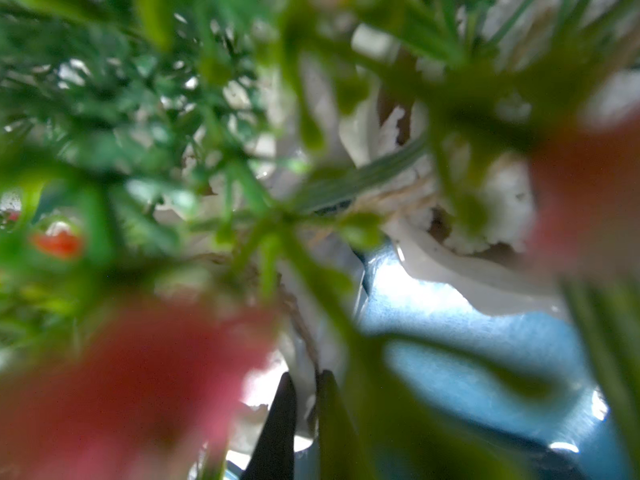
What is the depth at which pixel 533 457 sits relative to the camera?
0.489 ft

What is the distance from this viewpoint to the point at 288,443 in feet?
0.199

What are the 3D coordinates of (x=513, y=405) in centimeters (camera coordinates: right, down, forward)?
(10.3, 8.2, 14.9)

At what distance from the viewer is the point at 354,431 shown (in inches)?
2.62

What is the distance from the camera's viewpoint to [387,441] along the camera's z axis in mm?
67

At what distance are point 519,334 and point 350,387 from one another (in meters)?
0.107

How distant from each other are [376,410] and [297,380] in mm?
24

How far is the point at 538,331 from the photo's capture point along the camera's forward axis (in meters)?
0.134

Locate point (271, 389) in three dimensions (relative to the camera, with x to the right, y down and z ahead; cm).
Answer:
(-1.7, 4.7, 9.2)

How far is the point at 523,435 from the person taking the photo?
15.0cm

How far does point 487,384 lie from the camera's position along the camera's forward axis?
5.99 inches

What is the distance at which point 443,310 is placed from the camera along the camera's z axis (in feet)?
0.493

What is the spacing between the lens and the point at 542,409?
14.3cm

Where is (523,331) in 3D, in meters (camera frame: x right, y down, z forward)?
(0.100, 0.042, 0.137)
